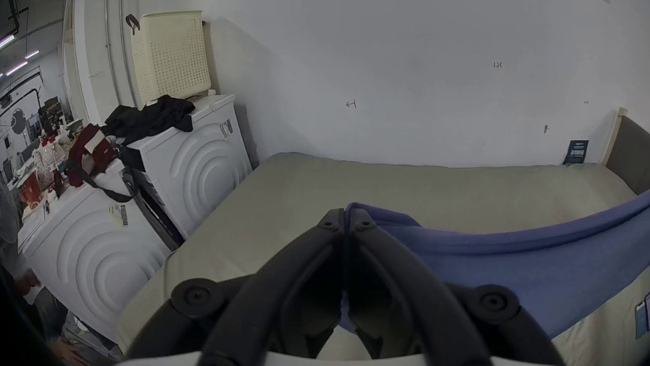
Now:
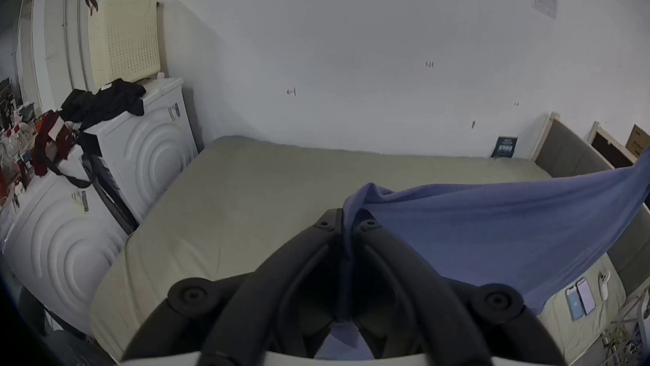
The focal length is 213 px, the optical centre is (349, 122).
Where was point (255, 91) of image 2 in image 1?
[312, 105]
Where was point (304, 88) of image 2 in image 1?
[364, 99]
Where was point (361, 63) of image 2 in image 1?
[425, 67]
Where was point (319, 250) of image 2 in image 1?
on the gripper
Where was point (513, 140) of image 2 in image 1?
[585, 143]
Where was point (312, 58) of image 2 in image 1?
[371, 66]
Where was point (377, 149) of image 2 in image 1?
[446, 163]
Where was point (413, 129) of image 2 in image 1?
[485, 139]
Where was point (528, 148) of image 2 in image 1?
[599, 151]
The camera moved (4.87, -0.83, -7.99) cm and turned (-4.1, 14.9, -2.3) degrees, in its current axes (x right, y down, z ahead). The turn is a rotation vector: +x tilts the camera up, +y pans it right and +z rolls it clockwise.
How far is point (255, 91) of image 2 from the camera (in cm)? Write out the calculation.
In image 1: (312, 105)
Lens distortion: too large to triangulate
Estimated depth ≈ 99.8 cm
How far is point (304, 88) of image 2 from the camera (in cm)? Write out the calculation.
In image 1: (364, 99)
Lens distortion: small
Without the rotation = (364, 99) rotated by (4.1, -14.9, 2.3) degrees = (309, 82)
Disparity in y = 82 - 88 = -6 px, too small to triangulate
Estimated depth ≈ 98.2 cm
